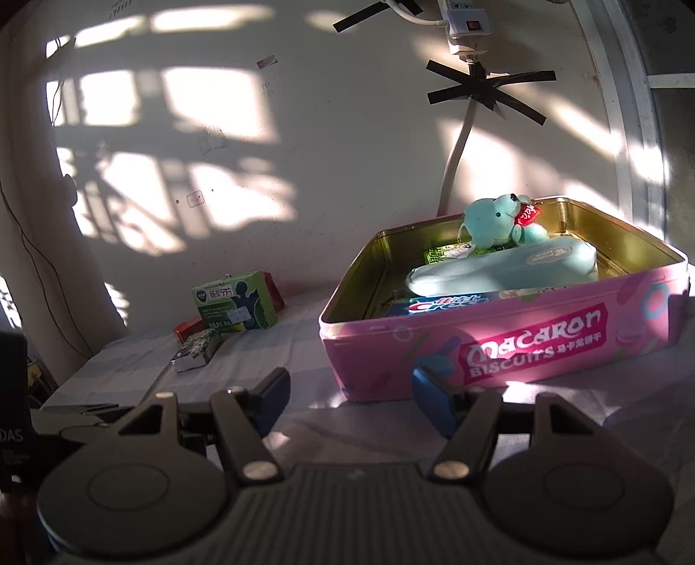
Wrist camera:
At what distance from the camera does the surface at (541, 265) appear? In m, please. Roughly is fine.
0.29 m
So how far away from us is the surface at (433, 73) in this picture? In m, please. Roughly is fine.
0.39 m
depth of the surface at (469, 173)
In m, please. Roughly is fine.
0.46 m
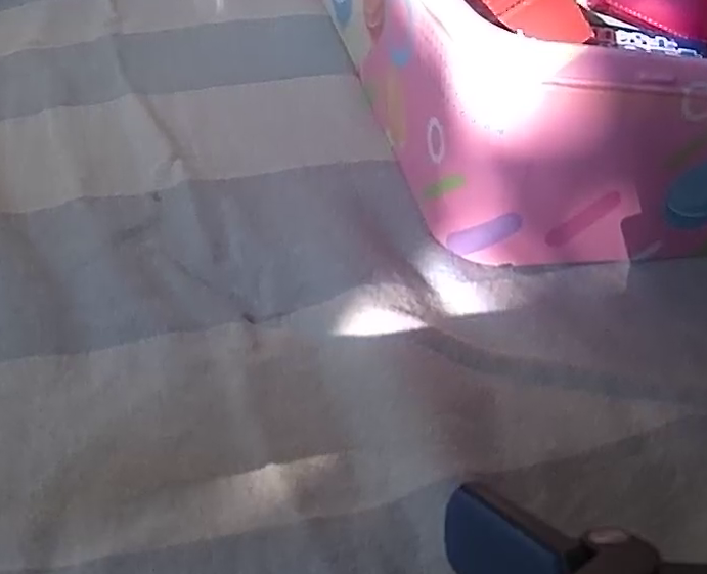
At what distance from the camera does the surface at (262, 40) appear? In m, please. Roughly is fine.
0.32 m
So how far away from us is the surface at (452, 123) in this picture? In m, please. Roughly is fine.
0.21 m
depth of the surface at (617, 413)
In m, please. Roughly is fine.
0.19 m
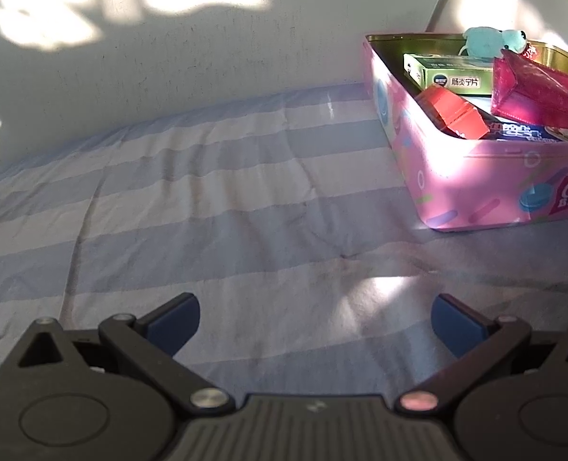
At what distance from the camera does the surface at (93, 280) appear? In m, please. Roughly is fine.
0.25 m
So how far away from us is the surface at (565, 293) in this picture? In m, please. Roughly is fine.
0.17 m
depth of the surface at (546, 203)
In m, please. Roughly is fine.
0.20 m
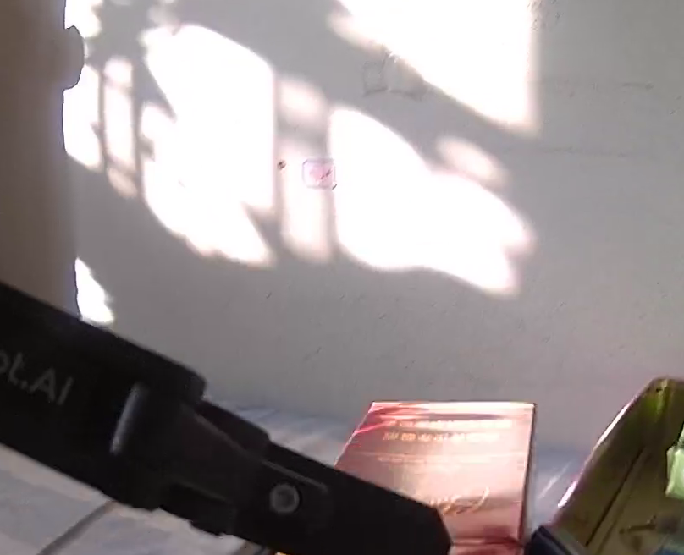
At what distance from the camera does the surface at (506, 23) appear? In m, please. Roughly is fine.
0.46 m
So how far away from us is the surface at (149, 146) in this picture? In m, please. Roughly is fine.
0.63 m
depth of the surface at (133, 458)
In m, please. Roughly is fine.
0.09 m
